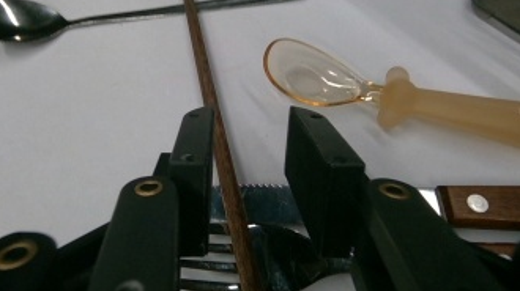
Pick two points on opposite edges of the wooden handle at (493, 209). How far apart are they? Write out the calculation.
Actual size ≈ 1.4 cm
Endpoints: (493, 186), (493, 228)
Size in the image = 228 − 186 = 42 px
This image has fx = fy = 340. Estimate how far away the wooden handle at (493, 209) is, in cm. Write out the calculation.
Distance from the camera = focal length × actual size ÷ size in the image = 340 × 1.4 ÷ 42 = 11.3 cm
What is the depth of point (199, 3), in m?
0.19
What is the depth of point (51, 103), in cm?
16.8
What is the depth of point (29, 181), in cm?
14.8
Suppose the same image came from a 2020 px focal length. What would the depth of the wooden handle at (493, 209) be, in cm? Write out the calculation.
Distance from the camera = focal length × actual size ÷ size in the image = 2020 × 1.4 ÷ 42 = 67.3 cm
